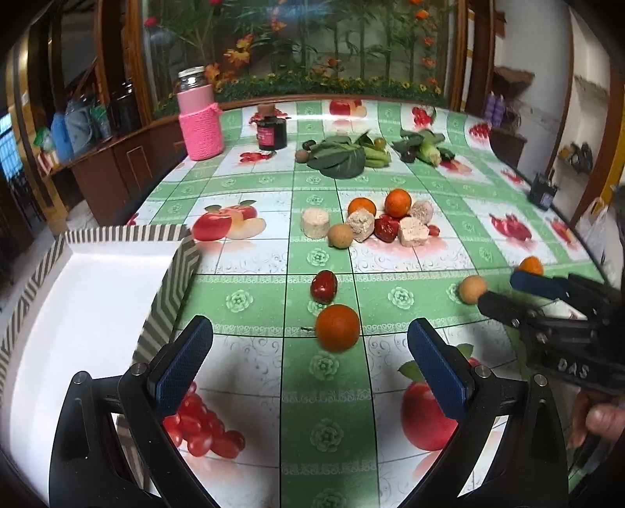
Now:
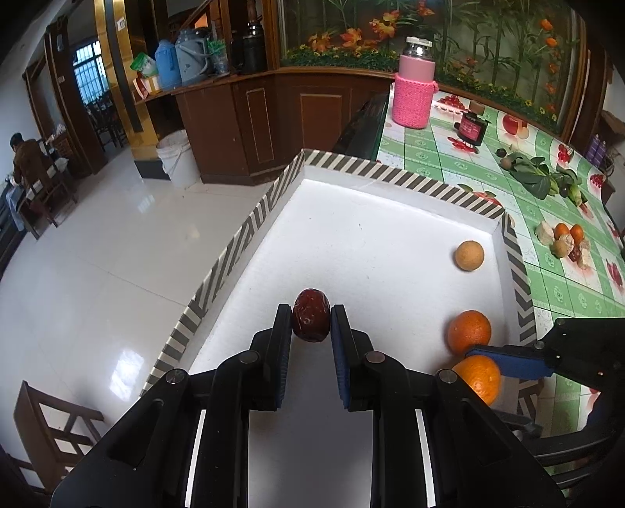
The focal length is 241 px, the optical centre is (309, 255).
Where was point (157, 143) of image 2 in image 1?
[67, 216]
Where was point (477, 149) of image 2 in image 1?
[275, 153]
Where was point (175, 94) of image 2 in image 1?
[71, 167]
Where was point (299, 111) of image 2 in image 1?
hidden
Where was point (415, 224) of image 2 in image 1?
[119, 272]
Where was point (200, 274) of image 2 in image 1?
hidden
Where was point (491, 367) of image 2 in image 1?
moved
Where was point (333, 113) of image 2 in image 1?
hidden
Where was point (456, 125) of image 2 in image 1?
[257, 137]
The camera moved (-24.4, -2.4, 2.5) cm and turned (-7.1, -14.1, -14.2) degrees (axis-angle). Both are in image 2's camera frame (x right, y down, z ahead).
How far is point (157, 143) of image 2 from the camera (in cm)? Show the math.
Same point in image 1: (67, 216)
Lens distortion: too large to triangulate
Depth by eye ≈ 139.5 cm
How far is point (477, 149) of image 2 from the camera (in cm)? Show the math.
Same point in image 1: (275, 153)
Lens distortion: too large to triangulate
Depth by eye ≈ 36.0 cm
